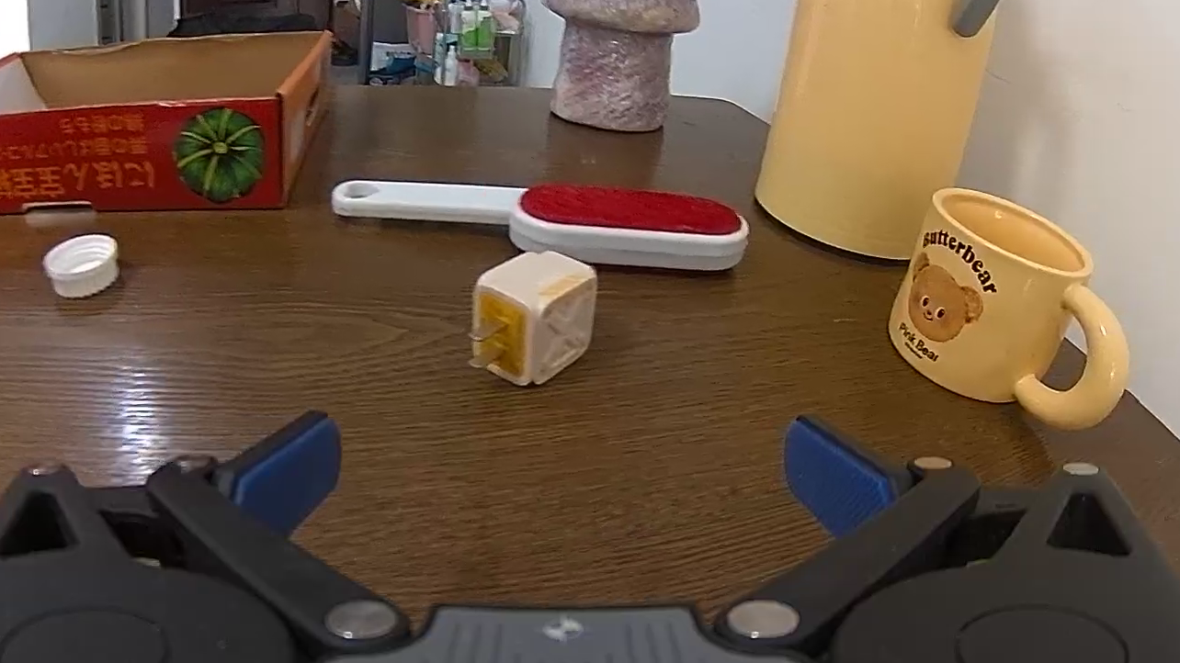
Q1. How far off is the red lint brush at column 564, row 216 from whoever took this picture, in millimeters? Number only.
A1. 355

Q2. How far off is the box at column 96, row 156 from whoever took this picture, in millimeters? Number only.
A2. 339

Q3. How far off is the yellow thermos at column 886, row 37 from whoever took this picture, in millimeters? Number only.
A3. 359

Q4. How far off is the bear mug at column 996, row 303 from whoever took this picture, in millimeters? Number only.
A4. 266

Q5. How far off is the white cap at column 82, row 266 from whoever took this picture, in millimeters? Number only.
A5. 276

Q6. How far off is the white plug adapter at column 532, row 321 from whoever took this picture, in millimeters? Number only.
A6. 255

